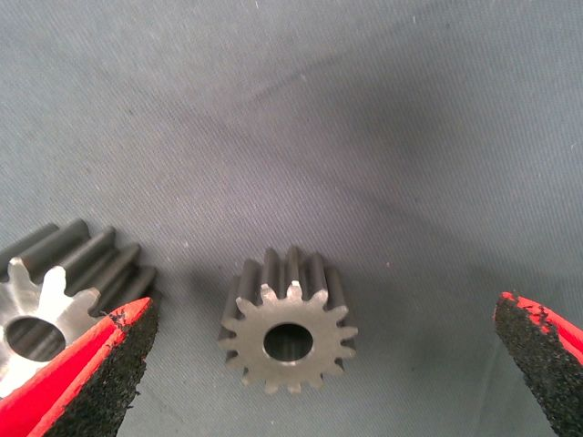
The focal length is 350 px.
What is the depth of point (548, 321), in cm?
7.9
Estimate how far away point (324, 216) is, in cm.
11.8
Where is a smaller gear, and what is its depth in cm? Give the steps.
Position in the image: (288, 332)
Endpoints: (220, 344), (344, 301)
Span in the image = √((344 − 220)² + (344 − 301)²) = 131 px
Actual span ≈ 3.9 cm
Depth = focal length × actual span / span in the image = 350 × 3.9 / 131 = 10.4 cm
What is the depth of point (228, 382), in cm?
14.2
